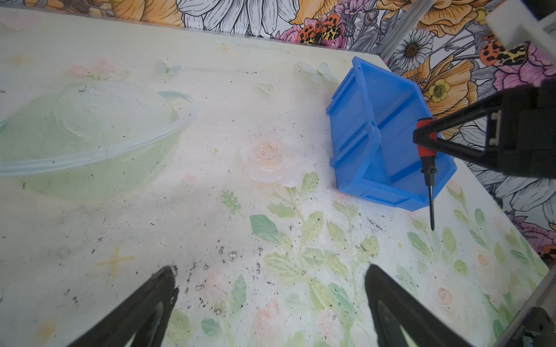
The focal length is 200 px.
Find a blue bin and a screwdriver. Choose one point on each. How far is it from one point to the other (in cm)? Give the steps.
Blue bin: pixel (363, 153), depth ≈ 28.6 cm
Screwdriver: pixel (427, 154), depth ≈ 22.6 cm
Offset in the image plane ≈ 4.6 cm
Depth offset = 28.6 - 22.6 = 6.0 cm
Straight-line distance = sqrt(offset in the image plane^2 + depth offset^2) = sqrt(4.6^2 + 6.0^2) = 7.6 cm
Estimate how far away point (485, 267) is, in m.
0.37
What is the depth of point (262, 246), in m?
0.27
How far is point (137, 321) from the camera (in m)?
0.07
